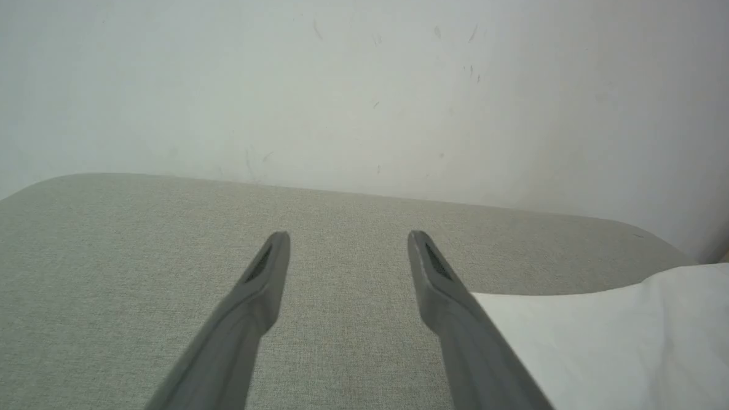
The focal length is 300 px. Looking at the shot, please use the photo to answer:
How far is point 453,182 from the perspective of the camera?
674mm

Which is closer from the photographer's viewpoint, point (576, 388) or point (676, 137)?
point (576, 388)

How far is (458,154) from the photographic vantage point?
0.639m

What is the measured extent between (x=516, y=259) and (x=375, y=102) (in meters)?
0.365

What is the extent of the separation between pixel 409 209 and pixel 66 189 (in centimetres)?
47.6

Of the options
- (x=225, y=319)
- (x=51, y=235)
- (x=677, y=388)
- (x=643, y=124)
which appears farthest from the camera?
(x=643, y=124)

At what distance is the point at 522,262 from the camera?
37.1 cm

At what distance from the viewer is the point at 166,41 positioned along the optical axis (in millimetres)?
491

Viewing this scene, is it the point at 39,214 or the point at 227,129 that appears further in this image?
the point at 227,129

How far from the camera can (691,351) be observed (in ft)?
0.936

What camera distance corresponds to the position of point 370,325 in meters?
0.255

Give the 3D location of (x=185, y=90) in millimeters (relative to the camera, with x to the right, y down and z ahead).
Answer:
(-323, -207, 534)

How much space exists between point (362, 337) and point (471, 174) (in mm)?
514

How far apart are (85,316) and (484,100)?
0.641m

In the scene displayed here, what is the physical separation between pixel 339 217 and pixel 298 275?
5.00 inches

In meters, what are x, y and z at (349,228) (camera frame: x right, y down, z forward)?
(-0.019, 0.030, 0.384)

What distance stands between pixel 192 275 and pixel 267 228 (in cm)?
10.0

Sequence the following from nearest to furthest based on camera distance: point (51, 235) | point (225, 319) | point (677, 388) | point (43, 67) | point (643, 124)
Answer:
point (225, 319), point (677, 388), point (51, 235), point (43, 67), point (643, 124)

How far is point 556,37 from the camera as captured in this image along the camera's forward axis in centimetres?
53.3

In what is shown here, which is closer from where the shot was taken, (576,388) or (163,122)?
(576,388)

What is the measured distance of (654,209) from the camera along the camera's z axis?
0.760m

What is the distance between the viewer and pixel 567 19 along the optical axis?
519mm

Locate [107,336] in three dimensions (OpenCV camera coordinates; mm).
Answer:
(-187, 96, 213)
